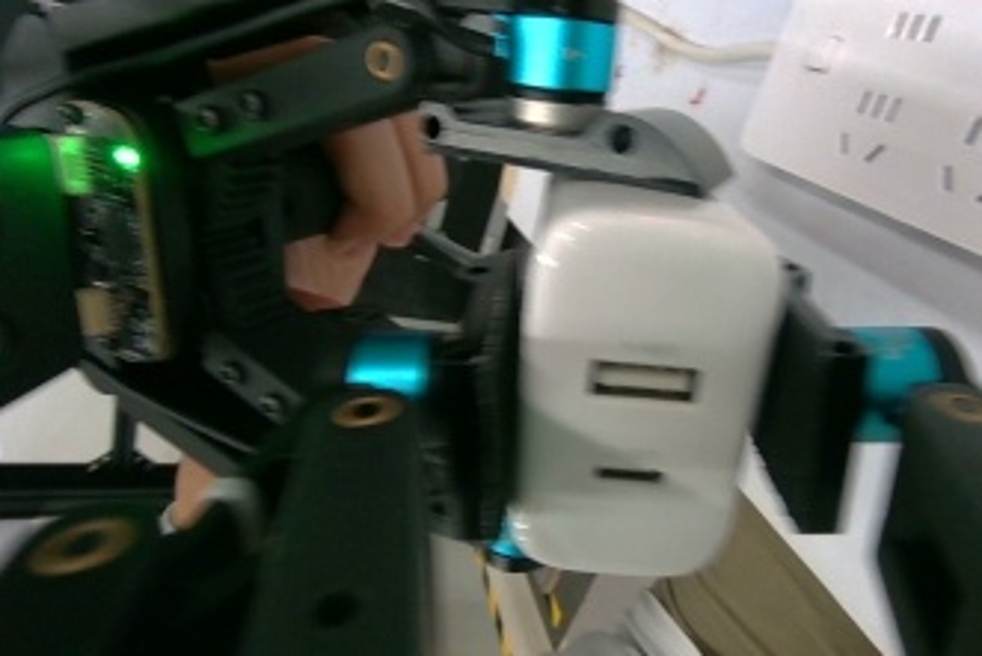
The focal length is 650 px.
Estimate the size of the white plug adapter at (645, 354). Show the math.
Physical size ≈ 4.0 cm
Opposite edges: (616, 572), (667, 195)
Size in pixels = √((667 - 616)² + (572 - 195)²) = 380 px
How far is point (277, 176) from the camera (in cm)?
11.4
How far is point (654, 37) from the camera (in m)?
0.391
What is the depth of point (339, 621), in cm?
5.9
